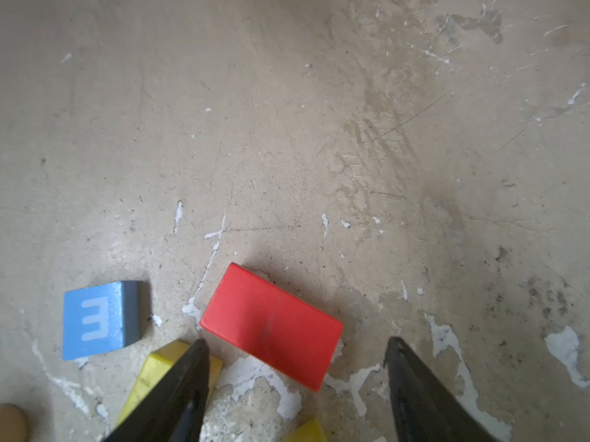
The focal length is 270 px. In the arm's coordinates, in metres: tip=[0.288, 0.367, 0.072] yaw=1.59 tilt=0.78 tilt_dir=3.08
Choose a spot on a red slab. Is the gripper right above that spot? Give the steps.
Red slab: pixel (271, 325)
Going straight down, the gripper lands at: (290, 340)
Offset right in the image ≈ -0.009 m
Offset up in the image ≈ 0.005 m
Image right, in the arm's axes = (cos(yaw), sin(yaw)) = (cos(1.59), sin(1.59)) = (-0.019, 1.000)
Image up, in the arm's axes = (-sin(yaw), cos(yaw)) = (-1.000, -0.019)
Move = offset right × image right + offset up × image up = -0.009 × (-0.019, 1.000) + 0.005 × (-1.000, -0.019) = (-0.005, -0.009) m
New position = tip + move = (0.288, 0.367) + (-0.005, -0.009) = (0.283, 0.358) m
Distance to move = √((-0.005)² + (-0.009)²) = 0.010 m
Lined up (within 0.02 m)? 0.010 < 0.02, so yes
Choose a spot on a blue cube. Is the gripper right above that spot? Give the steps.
Blue cube: pixel (100, 319)
Going straight down, the gripper lands at: (290, 340)
Offset right in the image ≈ -0.093 m
Offset up in the image ≈ 0.008 m
Image right, in the arm's axes = (cos(yaw), sin(yaw)) = (cos(1.59), sin(1.59)) = (-0.019, 1.000)
Image up, in the arm's axes = (-sin(yaw), cos(yaw)) = (-1.000, -0.019)
Move = offset right × image right + offset up × image up = -0.093 × (-0.019, 1.000) + 0.008 × (-1.000, -0.019) = (-0.006, -0.093) m
New position = tip + move = (0.288, 0.367) + (-0.006, -0.093) = (0.282, 0.274) m
Distance to move = √((-0.006)² + (-0.093)²) = 0.093 m
Lined up (within 0.02 m)? 0.093 ≥ 0.02, so no
